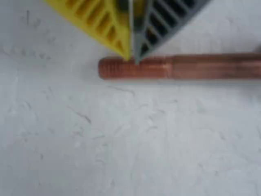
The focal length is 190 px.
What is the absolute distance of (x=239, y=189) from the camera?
0.482ft

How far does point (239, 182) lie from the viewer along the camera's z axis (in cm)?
14.9
